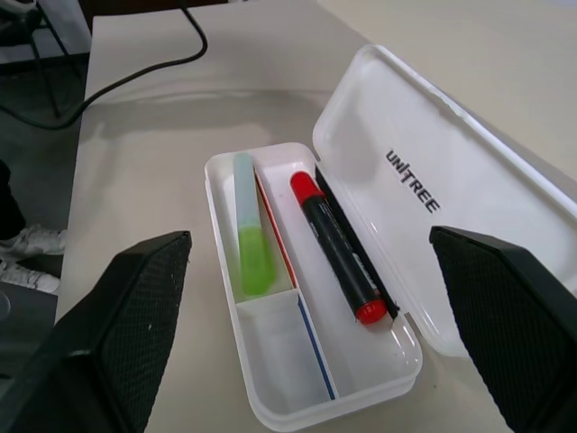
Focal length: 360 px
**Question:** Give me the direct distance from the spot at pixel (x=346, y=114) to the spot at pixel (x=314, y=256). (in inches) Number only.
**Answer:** 4.3

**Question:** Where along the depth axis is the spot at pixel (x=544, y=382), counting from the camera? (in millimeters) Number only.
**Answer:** 60

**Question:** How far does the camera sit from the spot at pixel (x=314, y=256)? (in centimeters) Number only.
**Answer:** 23.5

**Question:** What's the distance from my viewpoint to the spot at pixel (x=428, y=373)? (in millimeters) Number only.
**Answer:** 183

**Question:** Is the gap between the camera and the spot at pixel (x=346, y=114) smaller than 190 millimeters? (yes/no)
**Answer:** No

